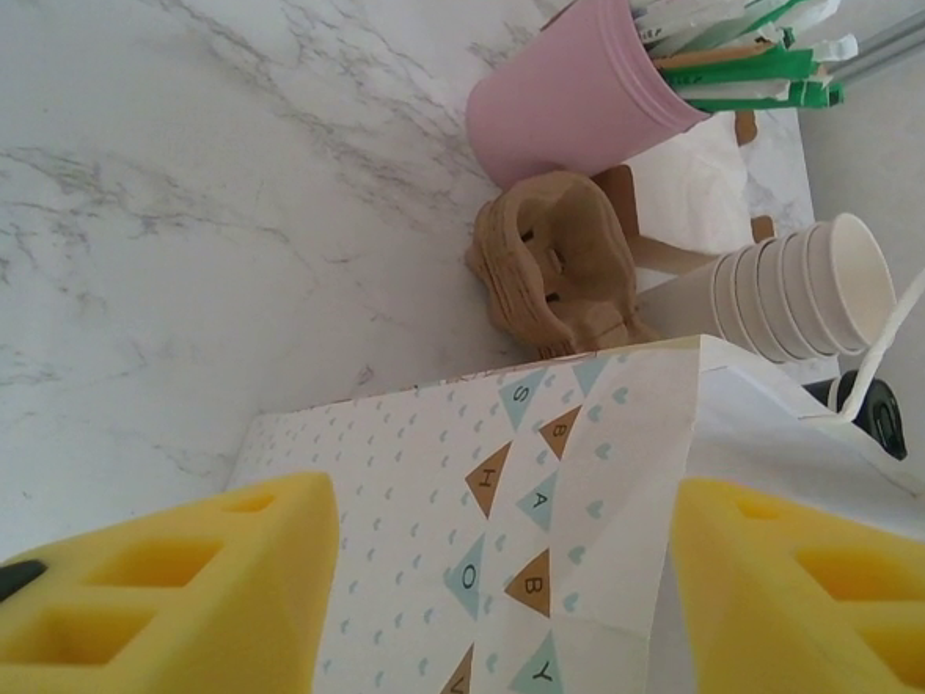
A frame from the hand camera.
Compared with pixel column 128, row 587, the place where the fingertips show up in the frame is higher.
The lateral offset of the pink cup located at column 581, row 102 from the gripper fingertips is 4 cm right.
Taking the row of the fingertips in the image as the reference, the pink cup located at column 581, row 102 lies above it.
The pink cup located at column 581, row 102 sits 38 cm from the camera.
